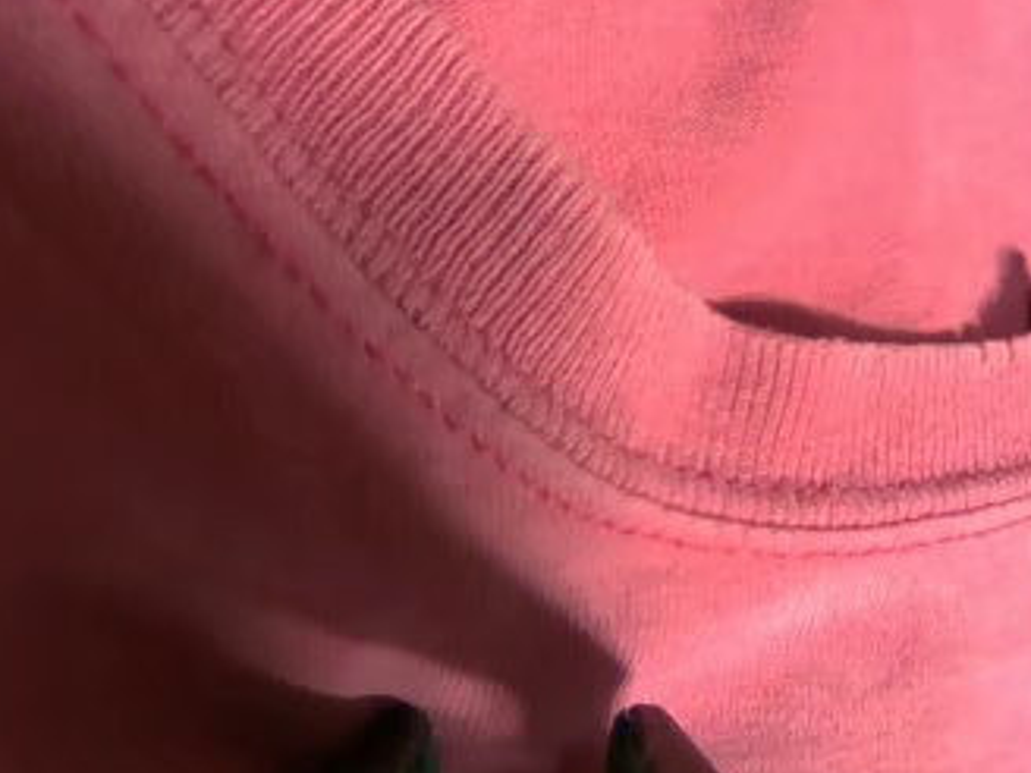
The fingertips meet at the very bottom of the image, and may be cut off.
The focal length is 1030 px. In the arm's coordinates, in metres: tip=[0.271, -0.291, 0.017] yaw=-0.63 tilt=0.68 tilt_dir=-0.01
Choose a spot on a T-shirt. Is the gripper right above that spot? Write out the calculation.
T-shirt: at (520, 268)
Where the gripper would land: (447, 713)
Error right in the picture ≈ 0.006 m
Error up in the picture ≈ 0.046 m
Picture right, in the arm's axes = (cos(yaw), sin(yaw)) = (cos(-0.63), sin(-0.63)) = (0.808, -0.589)
Picture up, in the arm's axes = (-sin(yaw), cos(yaw)) = (0.589, 0.808)
Move = error right × picture right + error up × picture up = 0.006 × (0.808, -0.589) + 0.046 × (0.589, 0.808) = (0.032, 0.034) m
Target = tip + move = (0.271, -0.291) + (0.032, 0.034) = (0.303, -0.257) m
Distance to move = √(0.032² + 0.034²) = 0.047 m
Lined up (within 0.02 m)? 0.047 ≥ 0.02, so no
